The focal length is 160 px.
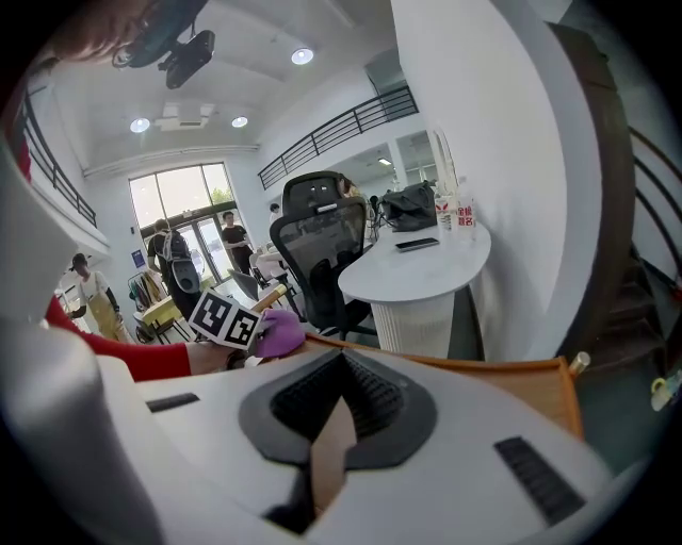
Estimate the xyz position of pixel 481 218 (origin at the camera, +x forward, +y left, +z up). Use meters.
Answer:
(0.713, -0.782, 0.295)

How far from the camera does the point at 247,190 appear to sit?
16.755 ft

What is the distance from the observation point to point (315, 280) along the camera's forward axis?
0.81 meters

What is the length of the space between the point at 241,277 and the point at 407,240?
4.309 feet

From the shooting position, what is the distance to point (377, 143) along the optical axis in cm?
335.4

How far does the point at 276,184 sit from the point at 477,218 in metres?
6.37

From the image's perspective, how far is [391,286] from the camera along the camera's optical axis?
1.248 feet

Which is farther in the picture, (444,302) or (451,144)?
(451,144)

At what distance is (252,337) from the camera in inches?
9.20

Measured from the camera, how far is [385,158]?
3879 millimetres

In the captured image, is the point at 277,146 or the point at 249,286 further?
the point at 277,146

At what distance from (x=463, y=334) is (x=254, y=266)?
238.4cm

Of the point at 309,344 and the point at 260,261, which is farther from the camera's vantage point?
the point at 260,261

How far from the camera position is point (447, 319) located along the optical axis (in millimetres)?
428

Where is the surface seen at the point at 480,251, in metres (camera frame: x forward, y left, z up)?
(0.385, -0.406, 0.057)

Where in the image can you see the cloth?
(280, 332)

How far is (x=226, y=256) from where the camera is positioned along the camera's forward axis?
4.88 m

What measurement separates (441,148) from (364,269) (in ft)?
5.78
